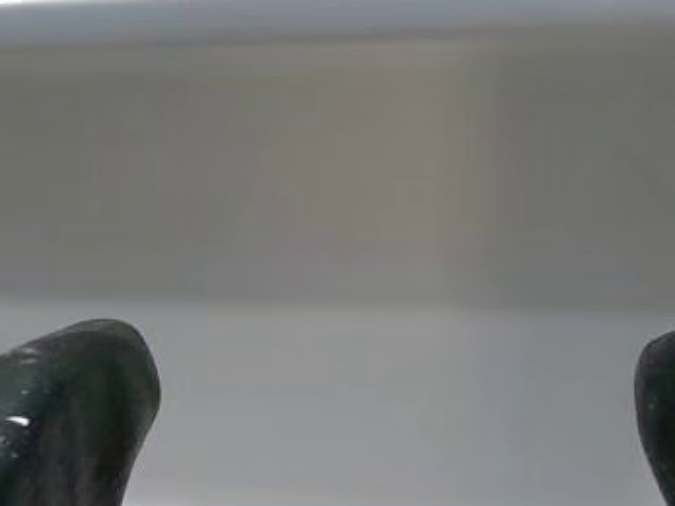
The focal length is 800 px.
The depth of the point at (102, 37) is 135 mm.
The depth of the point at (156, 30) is 133 mm.
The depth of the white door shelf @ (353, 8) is 124 mm.
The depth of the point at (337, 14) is 125 mm.
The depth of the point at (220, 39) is 132 mm.
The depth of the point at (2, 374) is 73 mm.
